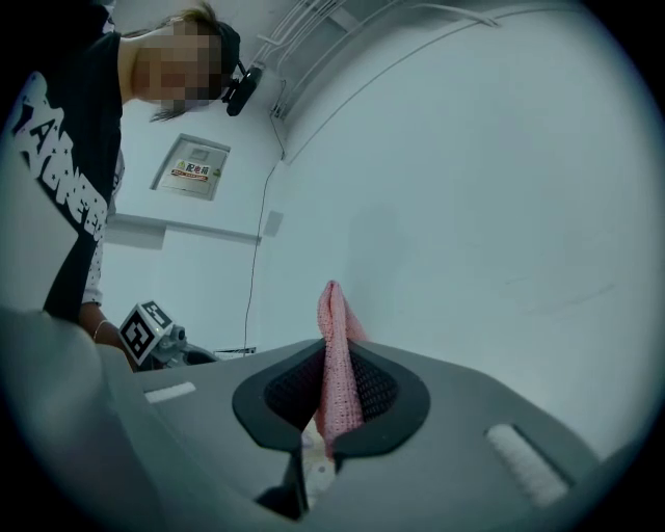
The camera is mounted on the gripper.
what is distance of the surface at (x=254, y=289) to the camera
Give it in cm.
104.1 cm

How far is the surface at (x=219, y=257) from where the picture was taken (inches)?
36.3 in

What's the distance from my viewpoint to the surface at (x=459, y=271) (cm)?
30.1 cm

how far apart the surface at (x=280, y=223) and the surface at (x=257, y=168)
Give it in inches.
22.8 in

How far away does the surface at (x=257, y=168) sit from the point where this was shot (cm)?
114.4 cm

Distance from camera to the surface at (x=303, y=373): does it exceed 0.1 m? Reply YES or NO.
NO

